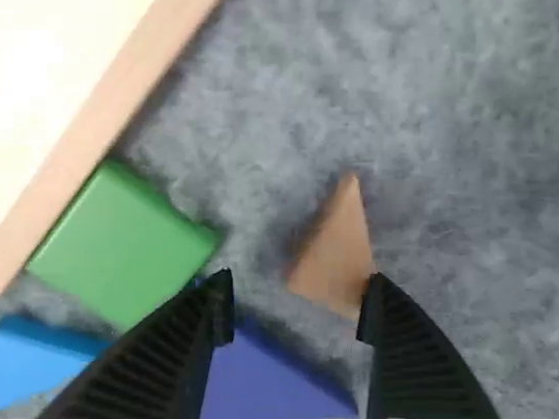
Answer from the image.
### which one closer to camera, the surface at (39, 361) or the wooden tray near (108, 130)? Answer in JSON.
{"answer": "wooden tray near (108, 130)"}

